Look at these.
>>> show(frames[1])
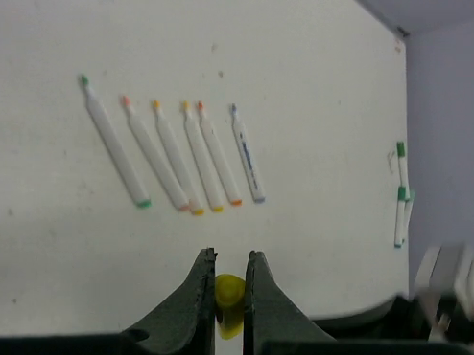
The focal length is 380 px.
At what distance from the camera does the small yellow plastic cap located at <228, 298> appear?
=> 11.5 centimetres.
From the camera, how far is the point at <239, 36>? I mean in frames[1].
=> 41.7 centimetres.
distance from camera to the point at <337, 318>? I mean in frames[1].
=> 28.3 centimetres.
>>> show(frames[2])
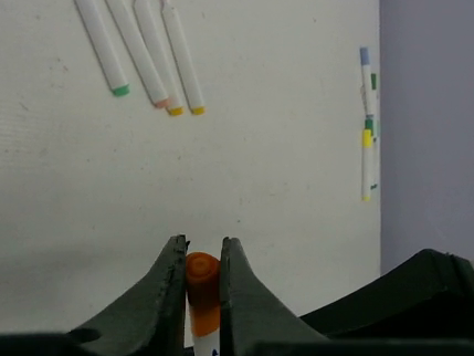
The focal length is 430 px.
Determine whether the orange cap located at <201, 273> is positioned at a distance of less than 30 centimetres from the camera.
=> Yes.
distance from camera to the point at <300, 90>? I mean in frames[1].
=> 49.8 centimetres.
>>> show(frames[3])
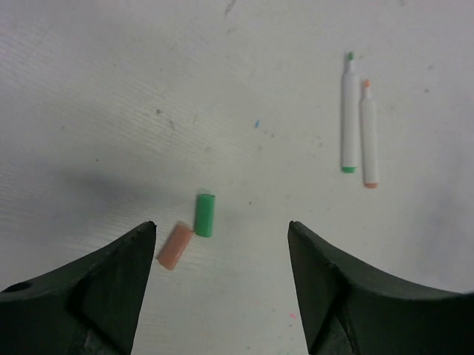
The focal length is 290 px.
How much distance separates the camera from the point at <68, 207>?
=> 16.9 centimetres.
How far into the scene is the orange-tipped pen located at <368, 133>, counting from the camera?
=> 28.9 centimetres.
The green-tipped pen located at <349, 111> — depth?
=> 27.2 centimetres.
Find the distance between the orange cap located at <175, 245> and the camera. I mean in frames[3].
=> 20.4 centimetres.
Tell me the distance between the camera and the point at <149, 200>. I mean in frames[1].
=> 31.9 centimetres.
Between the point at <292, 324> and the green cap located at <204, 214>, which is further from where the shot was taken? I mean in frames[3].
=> The point at <292, 324>.
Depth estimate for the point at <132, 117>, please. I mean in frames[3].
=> 17.9 centimetres.
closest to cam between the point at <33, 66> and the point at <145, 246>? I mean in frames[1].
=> The point at <33, 66>.
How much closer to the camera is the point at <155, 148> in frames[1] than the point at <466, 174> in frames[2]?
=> 44.9 centimetres.
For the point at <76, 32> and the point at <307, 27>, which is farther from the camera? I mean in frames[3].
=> The point at <307, 27>.
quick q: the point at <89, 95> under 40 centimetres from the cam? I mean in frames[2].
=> Yes.
